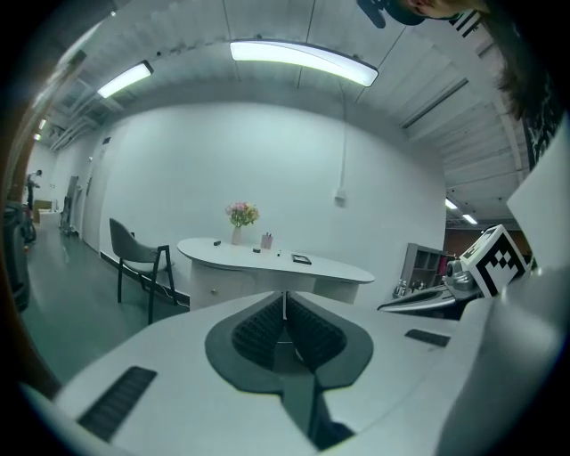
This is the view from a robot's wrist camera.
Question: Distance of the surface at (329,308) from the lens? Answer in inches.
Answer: Around 3.0 in.

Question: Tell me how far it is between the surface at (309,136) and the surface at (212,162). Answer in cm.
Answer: Around 100.0 cm.

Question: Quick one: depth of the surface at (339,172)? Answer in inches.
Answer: Around 48.2 in.

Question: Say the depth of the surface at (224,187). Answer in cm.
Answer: Around 115.2 cm.

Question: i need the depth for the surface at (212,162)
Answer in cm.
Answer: Around 114.9 cm.

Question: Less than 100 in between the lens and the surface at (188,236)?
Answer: Yes.

